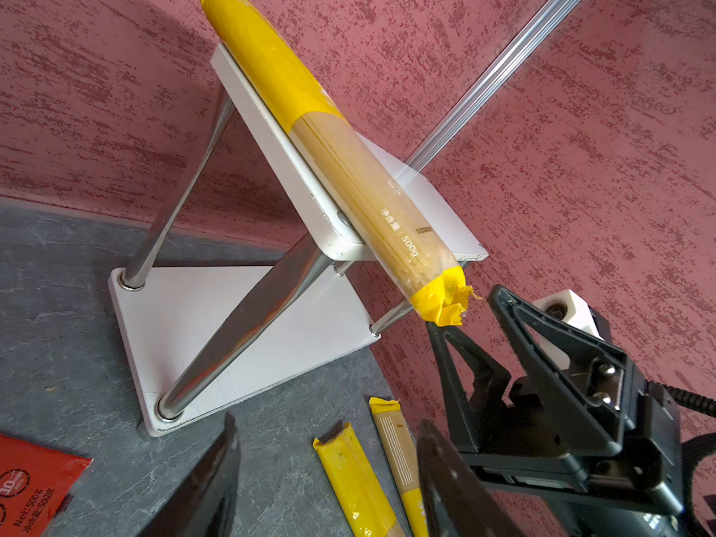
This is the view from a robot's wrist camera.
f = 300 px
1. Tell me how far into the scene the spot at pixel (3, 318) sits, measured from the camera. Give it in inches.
It's roughly 11.6 in from the lens.
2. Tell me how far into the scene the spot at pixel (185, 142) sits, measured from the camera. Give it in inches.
It's roughly 17.8 in from the lens.
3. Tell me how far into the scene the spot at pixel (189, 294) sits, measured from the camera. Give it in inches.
It's roughly 16.0 in from the lens.
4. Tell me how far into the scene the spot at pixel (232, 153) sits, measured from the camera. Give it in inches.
It's roughly 20.0 in from the lens.
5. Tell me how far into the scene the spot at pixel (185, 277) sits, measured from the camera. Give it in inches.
It's roughly 16.4 in from the lens.
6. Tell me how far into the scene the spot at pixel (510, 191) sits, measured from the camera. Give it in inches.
It's roughly 26.6 in from the lens.
